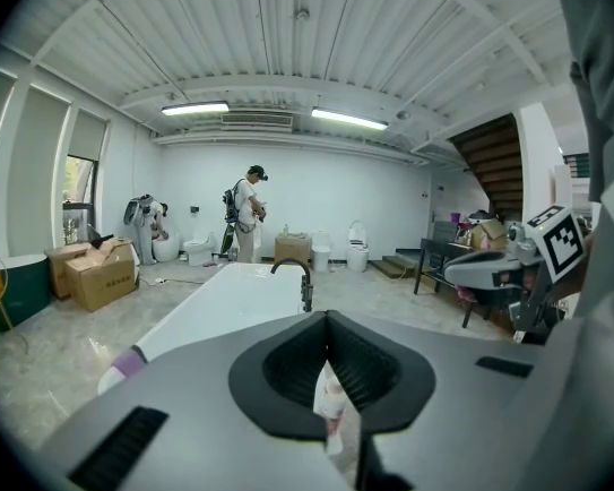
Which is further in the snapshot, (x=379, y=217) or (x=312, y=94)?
(x=379, y=217)

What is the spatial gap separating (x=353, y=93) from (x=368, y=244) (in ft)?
9.07

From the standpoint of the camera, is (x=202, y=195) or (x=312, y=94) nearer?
(x=312, y=94)

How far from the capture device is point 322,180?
3179 millimetres

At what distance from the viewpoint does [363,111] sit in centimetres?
211.3

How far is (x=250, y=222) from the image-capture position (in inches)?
83.21

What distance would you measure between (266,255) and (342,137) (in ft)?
9.25

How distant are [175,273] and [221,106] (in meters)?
2.48

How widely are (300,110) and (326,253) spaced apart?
2.40 m

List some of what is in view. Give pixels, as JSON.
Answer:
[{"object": "bottle", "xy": [329, 396]}]

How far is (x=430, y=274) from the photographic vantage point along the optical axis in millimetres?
1975

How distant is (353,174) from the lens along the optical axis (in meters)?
3.20

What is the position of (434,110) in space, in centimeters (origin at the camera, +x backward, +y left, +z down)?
(-164.2, -182.4, -198.2)

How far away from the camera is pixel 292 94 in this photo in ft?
6.32

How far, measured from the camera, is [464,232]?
1823 millimetres

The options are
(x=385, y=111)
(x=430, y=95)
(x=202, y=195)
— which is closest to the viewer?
(x=430, y=95)

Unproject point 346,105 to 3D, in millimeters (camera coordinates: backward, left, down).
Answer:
(-2050, -546, -2102)

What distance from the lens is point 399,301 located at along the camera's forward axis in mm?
1968
